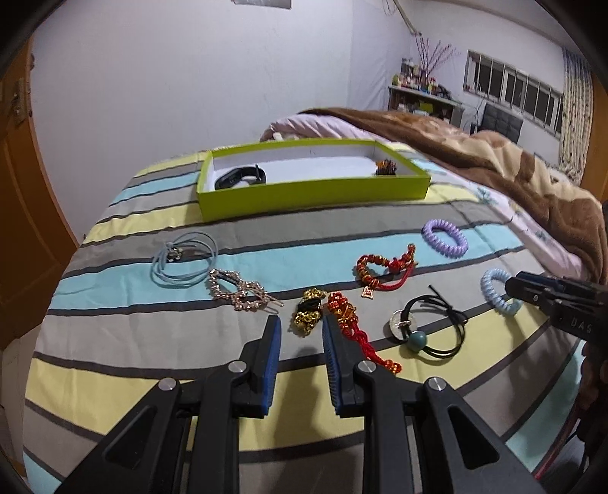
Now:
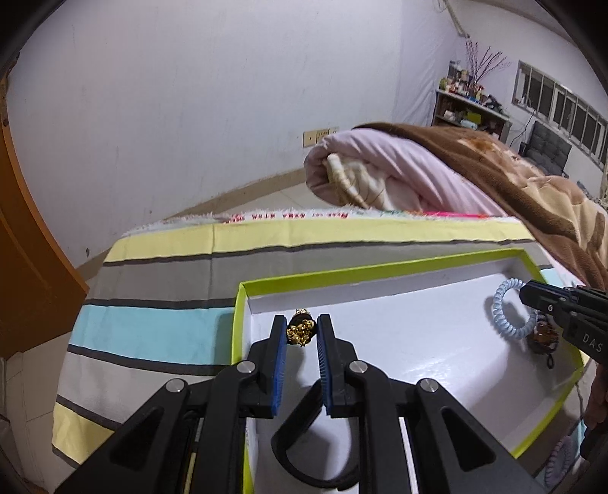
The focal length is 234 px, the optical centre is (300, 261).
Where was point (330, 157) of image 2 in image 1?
[274, 135]
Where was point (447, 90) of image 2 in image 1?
[399, 85]
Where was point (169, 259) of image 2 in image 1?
[175, 166]
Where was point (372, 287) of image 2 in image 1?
[268, 153]
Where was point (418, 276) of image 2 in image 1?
[293, 149]
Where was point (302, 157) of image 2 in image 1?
hidden
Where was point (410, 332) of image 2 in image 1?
[287, 167]
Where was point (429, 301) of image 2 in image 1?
[302, 161]
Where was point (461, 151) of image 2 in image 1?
[376, 119]
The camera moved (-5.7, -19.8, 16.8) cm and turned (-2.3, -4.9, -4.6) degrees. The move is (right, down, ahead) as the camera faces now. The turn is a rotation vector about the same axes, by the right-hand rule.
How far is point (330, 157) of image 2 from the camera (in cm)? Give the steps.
Match in image 1: (274, 135)
Lens distortion: too large to triangulate
Depth by eye: about 47.8 cm
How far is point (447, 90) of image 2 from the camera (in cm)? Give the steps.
Match in image 1: (399, 85)
Lens distortion: too large to triangulate
Depth by eye: about 139.2 cm
